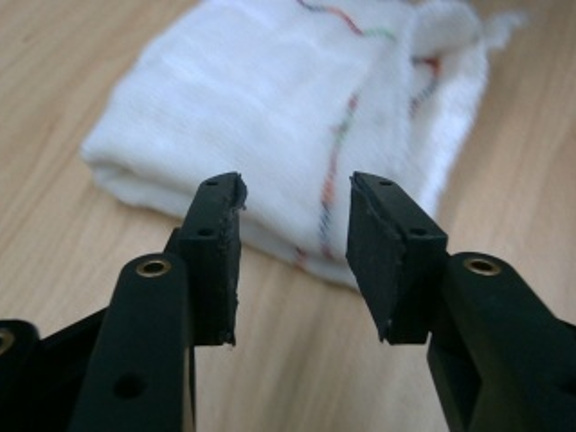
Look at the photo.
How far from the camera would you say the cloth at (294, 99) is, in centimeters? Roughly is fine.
15 centimeters
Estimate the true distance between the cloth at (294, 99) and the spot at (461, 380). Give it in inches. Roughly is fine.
5 inches
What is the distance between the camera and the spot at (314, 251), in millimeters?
139 millimeters
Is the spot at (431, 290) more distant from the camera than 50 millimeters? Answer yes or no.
Yes
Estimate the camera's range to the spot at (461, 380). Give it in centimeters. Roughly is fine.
7 centimeters
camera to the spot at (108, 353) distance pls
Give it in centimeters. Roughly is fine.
5 centimeters
